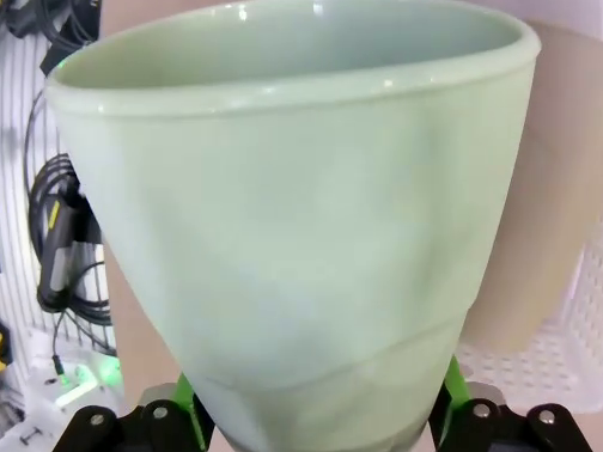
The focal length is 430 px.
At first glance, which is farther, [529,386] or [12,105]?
[12,105]

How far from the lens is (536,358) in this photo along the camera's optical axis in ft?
0.76

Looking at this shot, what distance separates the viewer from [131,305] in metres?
0.35

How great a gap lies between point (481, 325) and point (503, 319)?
11mm

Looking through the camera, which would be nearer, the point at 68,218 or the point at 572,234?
the point at 572,234

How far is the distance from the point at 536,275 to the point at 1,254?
759 mm

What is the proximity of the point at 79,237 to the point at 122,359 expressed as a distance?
0.752ft

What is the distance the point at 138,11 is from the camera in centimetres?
29.6

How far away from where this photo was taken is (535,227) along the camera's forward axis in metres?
0.17

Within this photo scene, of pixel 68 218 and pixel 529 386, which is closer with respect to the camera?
pixel 529 386

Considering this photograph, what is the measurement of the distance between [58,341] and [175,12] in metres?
0.54

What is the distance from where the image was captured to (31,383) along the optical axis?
56.5 cm

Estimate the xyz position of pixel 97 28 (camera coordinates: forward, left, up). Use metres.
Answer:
(0.454, 0.251, 0.240)

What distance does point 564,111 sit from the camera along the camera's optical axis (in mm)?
151

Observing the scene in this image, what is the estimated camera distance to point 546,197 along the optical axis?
16.7 cm

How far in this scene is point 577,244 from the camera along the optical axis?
0.17m

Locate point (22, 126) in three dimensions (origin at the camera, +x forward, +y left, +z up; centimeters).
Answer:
(54.8, 42.0, 14.7)
